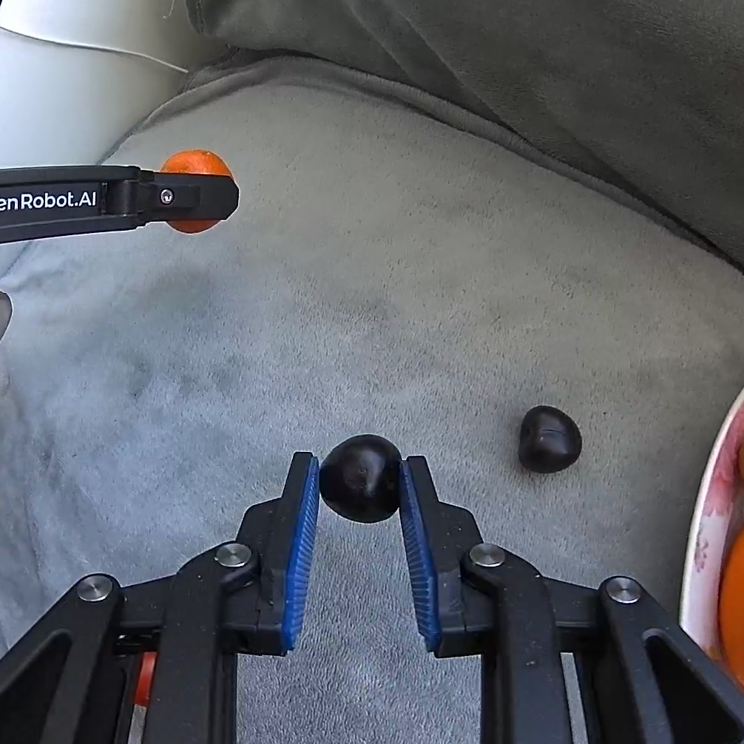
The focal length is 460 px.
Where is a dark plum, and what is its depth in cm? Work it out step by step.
Location: (360, 476)
Endpoints: (357, 522), (362, 434)
Apparent size = sqrt((362 - 357)**2 + (522 - 434)**2) = 88 px
Real size ~ 2.4 cm
Depth = focal length * real size / apparent size = 460 * 2.4 / 88 = 12.5 cm
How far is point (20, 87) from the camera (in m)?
0.228
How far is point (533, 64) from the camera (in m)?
0.176
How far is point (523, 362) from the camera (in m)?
0.176
